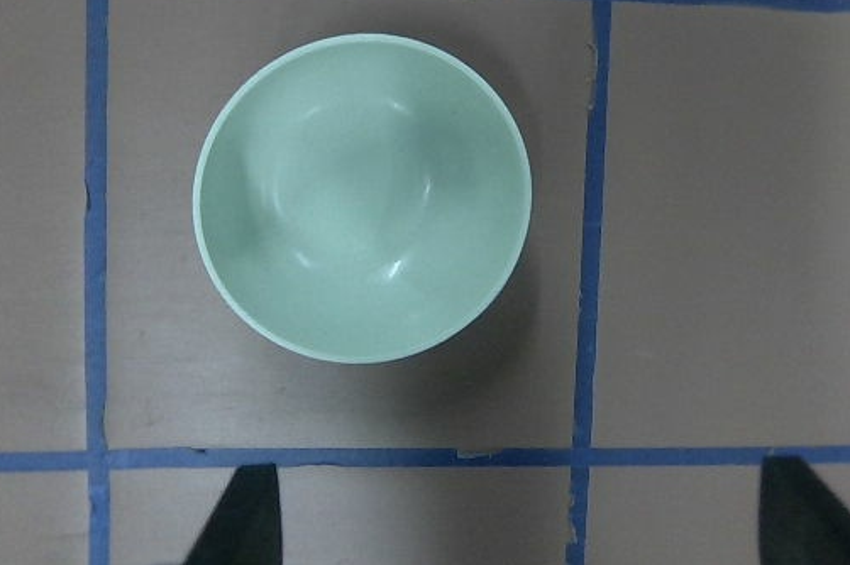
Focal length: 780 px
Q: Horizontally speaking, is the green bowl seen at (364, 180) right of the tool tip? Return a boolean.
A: false
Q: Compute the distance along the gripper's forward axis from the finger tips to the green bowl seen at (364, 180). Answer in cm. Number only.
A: 23.9
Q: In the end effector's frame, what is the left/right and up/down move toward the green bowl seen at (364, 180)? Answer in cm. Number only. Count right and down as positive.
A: -5.7, -4.0
